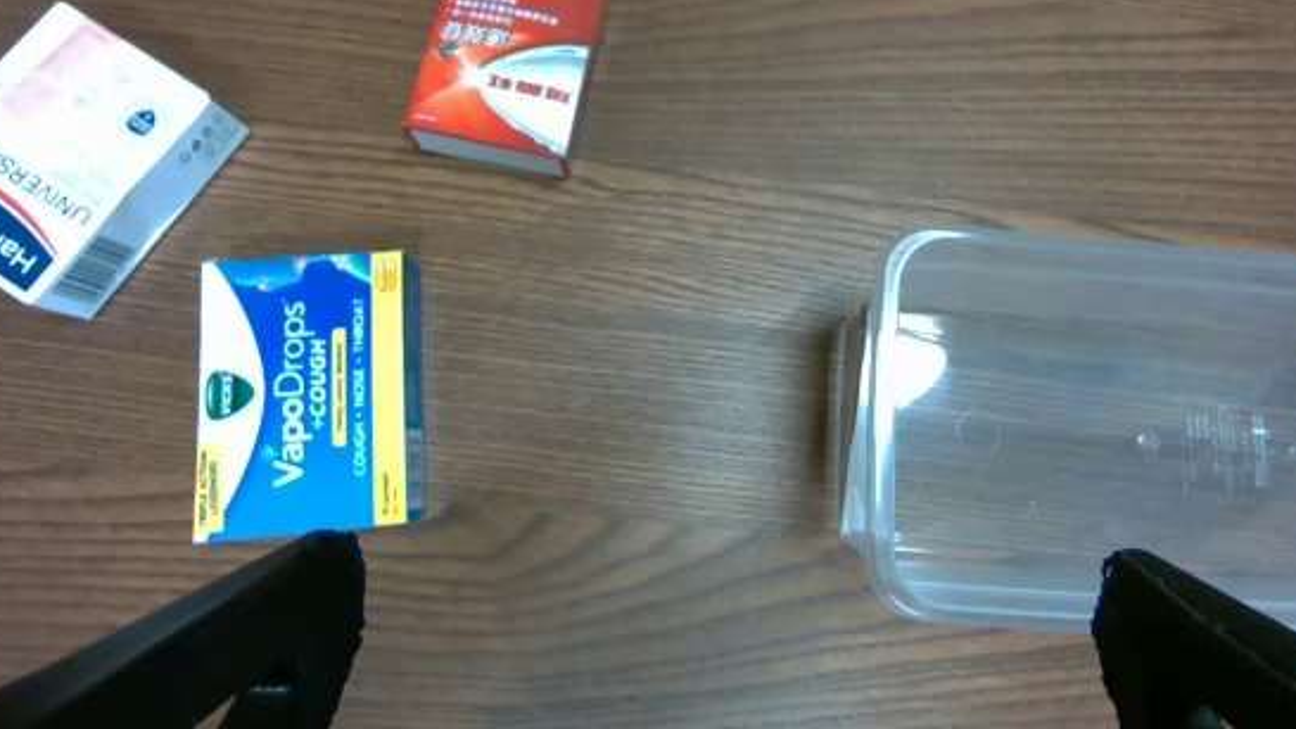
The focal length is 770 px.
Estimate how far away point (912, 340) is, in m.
0.36
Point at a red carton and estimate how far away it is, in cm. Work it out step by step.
Pixel: (511, 53)
Endpoints: (428, 45), (588, 80)
Span in pixels = sqrt((588 - 428)^2 + (80 - 45)^2) = 164 px
Real span: about 7.0 cm
Depth = focal length * real span / span in pixels = 770 * 7.0 / 164 = 32.9 cm
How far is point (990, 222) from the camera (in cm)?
37.9
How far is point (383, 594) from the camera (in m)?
0.32
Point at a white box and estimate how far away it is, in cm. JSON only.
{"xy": [98, 138], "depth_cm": 31.0}
